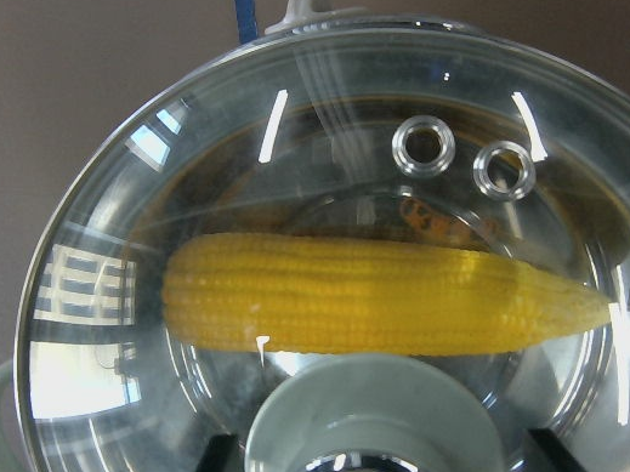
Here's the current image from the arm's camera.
Prompt: What's the camera depth reading for the spot at pixel x=24, y=399 in cm? Digits only.
Response: 19.5

Prompt: What's the camera depth reading for the spot at pixel x=89, y=180 in cm? Digits only.
Response: 17.8

Prompt: What's the camera depth reading for the spot at pixel x=431, y=382 in cm? Digits only.
Response: 13.8

Prompt: What's the camera depth reading for the spot at pixel x=85, y=95 in cm? Digits only.
Response: 31.4

Prompt: What's the camera depth reading for the spot at pixel x=100, y=348 in cm? Digits only.
Response: 20.8

Prompt: What's the camera depth reading for the spot at pixel x=345, y=96 in cm? Digits only.
Response: 18.2

Prompt: Distance of the spot at pixel x=100, y=348 relative to the spot at pixel x=24, y=399 in cm? Digits only.
Response: 2.8

Prompt: If you stretched a string from the spot at pixel x=345, y=96 straight to the spot at pixel x=89, y=180, how long would it be in cm? Digits only.
Response: 8.5

